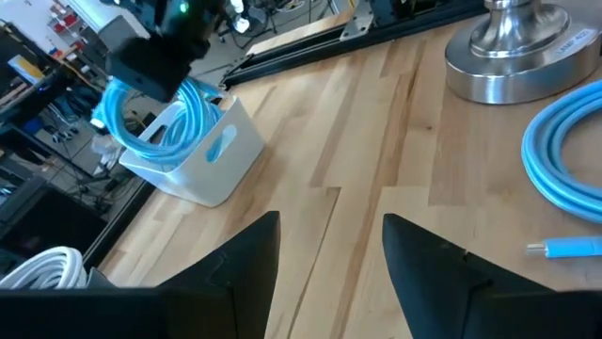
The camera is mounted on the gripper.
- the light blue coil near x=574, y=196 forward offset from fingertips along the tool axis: 3 inches
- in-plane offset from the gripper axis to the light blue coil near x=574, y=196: right by 6 inches, down by 1 inch
